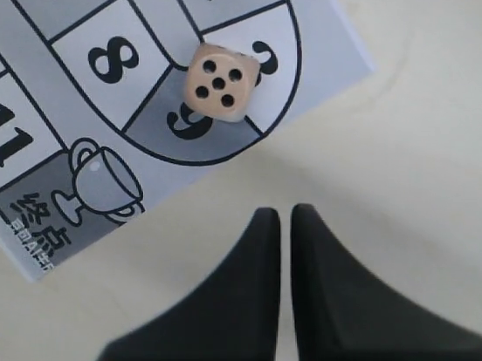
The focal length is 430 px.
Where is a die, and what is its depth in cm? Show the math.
Location: (221, 80)
Opposite edges: (209, 116), (230, 50)
Span in the image = √((230 - 209)² + (116 - 50)²) = 69 px
Real span ≈ 3.0 cm
Depth = focal length · real span / span in the image = 430 · 3.0 / 69 = 18.7 cm
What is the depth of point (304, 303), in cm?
8.9
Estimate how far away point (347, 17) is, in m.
0.206
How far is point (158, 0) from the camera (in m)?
0.204
